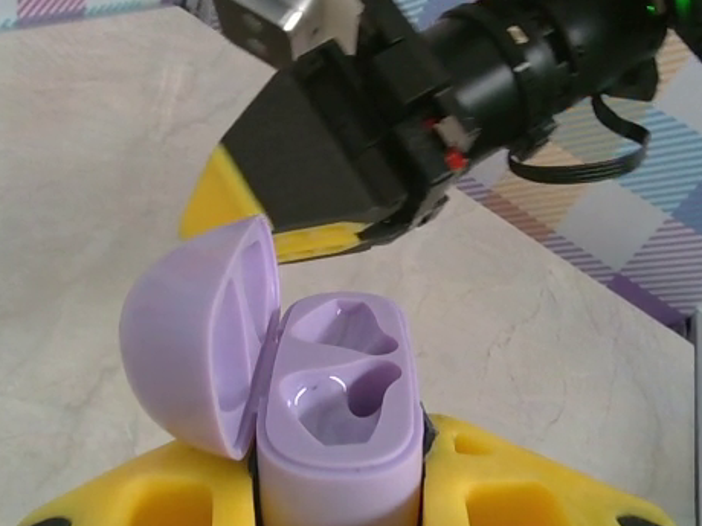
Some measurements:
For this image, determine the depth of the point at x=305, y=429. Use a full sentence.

The range from the camera to the point at x=305, y=429 is 0.08 m.

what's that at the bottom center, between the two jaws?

It's a small open case with a hinged lid and two shaped slots inside, like an earbud case.

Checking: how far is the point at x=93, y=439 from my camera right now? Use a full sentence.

Along the camera's viewing axis, the point at x=93, y=439 is 0.31 m out.

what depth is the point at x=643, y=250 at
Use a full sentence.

The camera is separated from the point at x=643, y=250 by 0.68 m.

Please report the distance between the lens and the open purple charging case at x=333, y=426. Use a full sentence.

The photo places the open purple charging case at x=333, y=426 at a depth of 0.08 m.

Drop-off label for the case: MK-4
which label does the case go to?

MK-4

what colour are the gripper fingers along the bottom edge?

Yellow

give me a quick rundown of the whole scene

A yellow gripper at the bottom of the view is holding an open light purple case with two empty-looking slots. A second black and yellow gripper on a black arm reaches in from the top right, close to the lid. Below is a pale marbled surface, with a multicoloured checked pattern beyond its edge.

